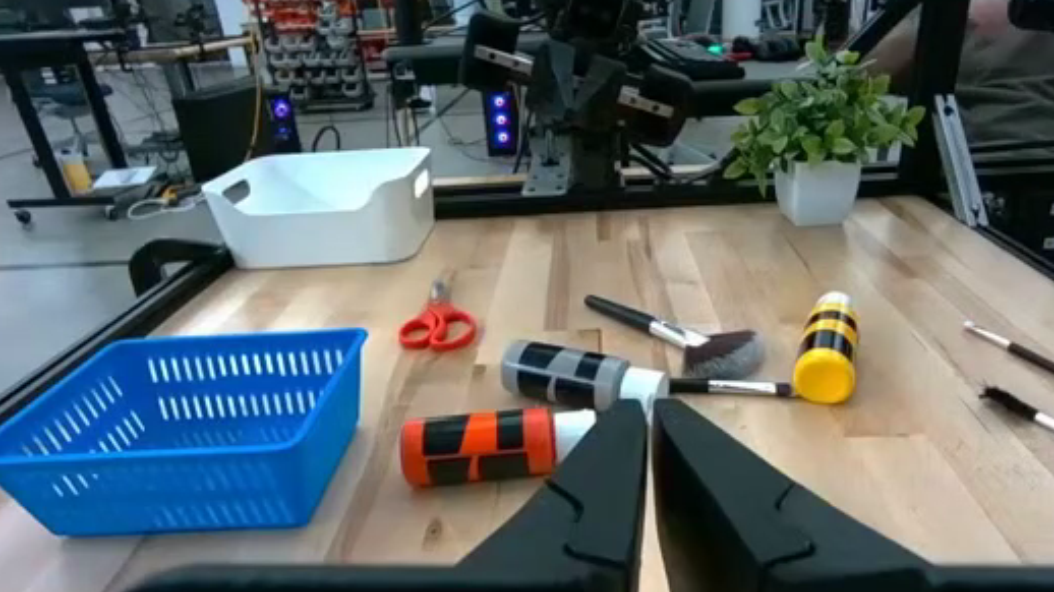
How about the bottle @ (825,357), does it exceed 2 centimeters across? Yes
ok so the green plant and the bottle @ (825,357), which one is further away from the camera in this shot The green plant
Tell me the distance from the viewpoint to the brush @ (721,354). 41.7 centimeters
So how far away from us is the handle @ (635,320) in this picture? 48.2 centimeters
